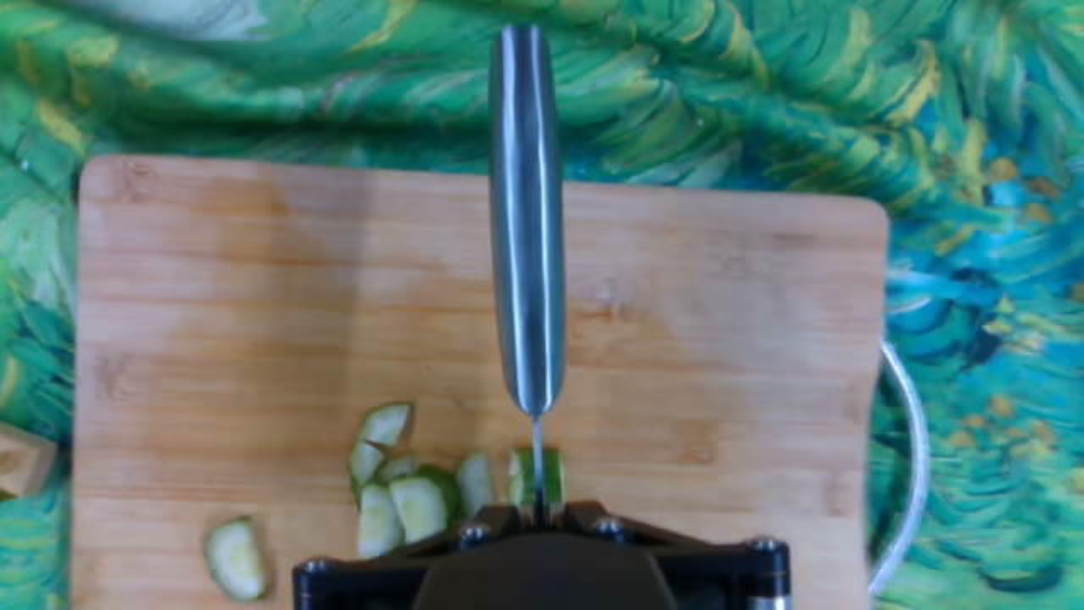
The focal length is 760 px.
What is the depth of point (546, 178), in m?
0.16
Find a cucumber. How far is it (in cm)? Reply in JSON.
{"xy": [231, 551], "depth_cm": 31.6}
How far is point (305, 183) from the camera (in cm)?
31.7
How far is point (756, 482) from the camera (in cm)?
33.3
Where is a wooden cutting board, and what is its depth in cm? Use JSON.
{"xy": [288, 287], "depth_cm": 31.7}
